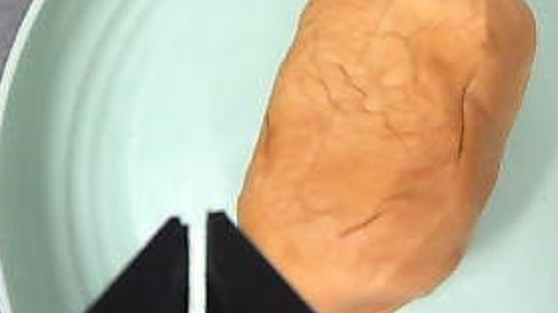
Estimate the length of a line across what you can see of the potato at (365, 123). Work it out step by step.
True size ≈ 5.0 cm
Endpoints: (273, 94), (499, 165)
Size in pixels = sqrt((499 - 273)^2 + (165 - 94)^2) = 237 px
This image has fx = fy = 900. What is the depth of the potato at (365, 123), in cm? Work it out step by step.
Depth = focal length * true size / size in pixels = 900 * 5.0 / 237 = 19.0 cm
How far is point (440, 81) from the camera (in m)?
0.186
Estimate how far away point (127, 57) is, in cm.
26.0
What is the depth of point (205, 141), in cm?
25.1
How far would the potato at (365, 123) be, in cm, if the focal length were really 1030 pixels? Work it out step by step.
Depth = focal length * true size / size in pixels = 1030 * 5.0 / 237 = 21.7 cm
